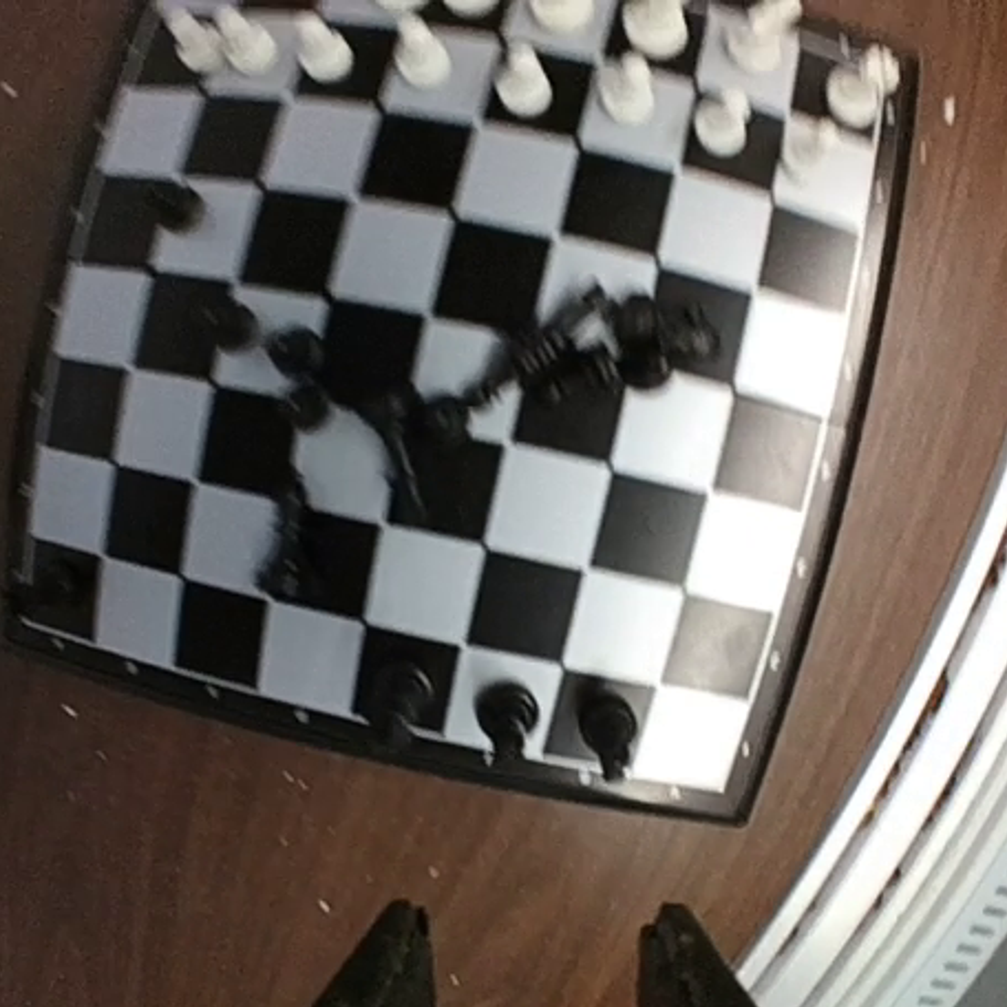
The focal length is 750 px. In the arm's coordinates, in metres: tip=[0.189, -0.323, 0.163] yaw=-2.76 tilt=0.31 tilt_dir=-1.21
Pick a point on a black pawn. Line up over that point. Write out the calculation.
Black pawn: pixel (504, 707)
Spot straight below the gripper: (534, 672)
Offset right in the image ≈ -0.009 m
Offset up in the image ≈ -0.008 m
Image right, in the arm's axes = (cos(yaw), sin(yaw)) = (cos(-2.76), sin(-2.76)) = (-0.928, -0.372)
Image up, in the arm's axes = (-sin(yaw), cos(yaw)) = (0.372, -0.928)
Move = offset right * image right + offset up * image up = -0.009 * (-0.928, -0.372) + (-0.008) * (0.372, -0.928) = (0.005, 0.011) m
Target = tip + move = (0.189, -0.323) + (0.005, 0.011) = (0.194, -0.312) m
Length of the move = sqrt(0.005^2 + 0.011^2) = 0.012 m
Lined up before the move (within 0.02 m)? 0.012 < 0.02, so yes
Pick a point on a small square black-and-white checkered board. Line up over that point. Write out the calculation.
Small square black-and-white checkered board: pixel (628, 542)
Spot straight below the gripper: (534, 672)
Offset right in the image ≈ 0.028 m
Offset up in the image ≈ 0.041 m
Image right, in the arm's axes = (cos(yaw), sin(yaw)) = (cos(-2.76), sin(-2.76)) = (-0.928, -0.372)
Image up, in the arm's axes = (-sin(yaw), cos(yaw)) = (0.372, -0.928)
Move = offset right * image right + offset up * image up = 0.028 * (-0.928, -0.372) + 0.041 * (0.372, -0.928) = (-0.011, -0.048) m
Target = tip + move = (0.189, -0.323) + (-0.011, -0.048) = (0.178, -0.371) m
Length of the move = sqrt((-0.011)^2 + (-0.048)^2) = 0.049 m
Lined up before the move (within 0.02 m)? 0.049 >= 0.02, so no
